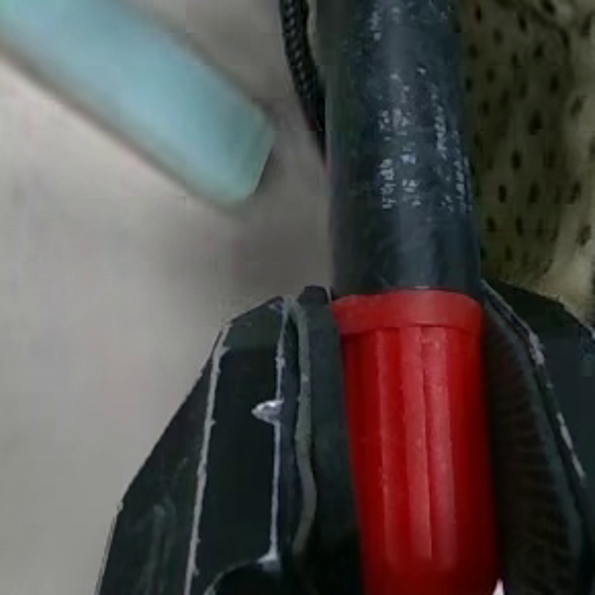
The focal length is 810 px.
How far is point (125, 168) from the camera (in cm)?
18.5
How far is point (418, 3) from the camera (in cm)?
11.0
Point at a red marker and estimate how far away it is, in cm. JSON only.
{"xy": [389, 129], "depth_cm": 10.1}
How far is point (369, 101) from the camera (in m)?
0.103
